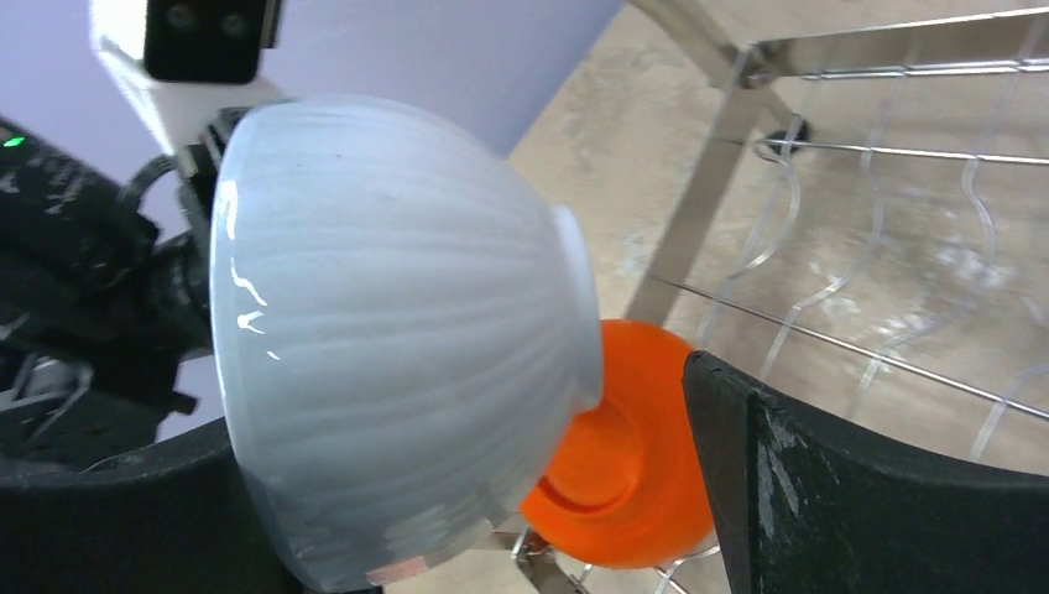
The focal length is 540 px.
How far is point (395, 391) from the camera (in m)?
0.089
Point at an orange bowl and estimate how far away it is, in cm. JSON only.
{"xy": [617, 506], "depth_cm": 19.9}
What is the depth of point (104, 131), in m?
0.455
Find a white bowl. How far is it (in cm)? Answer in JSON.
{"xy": [406, 328], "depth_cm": 9.0}
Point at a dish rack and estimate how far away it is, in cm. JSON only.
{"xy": [861, 210], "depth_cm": 27.0}
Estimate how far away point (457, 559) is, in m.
0.412
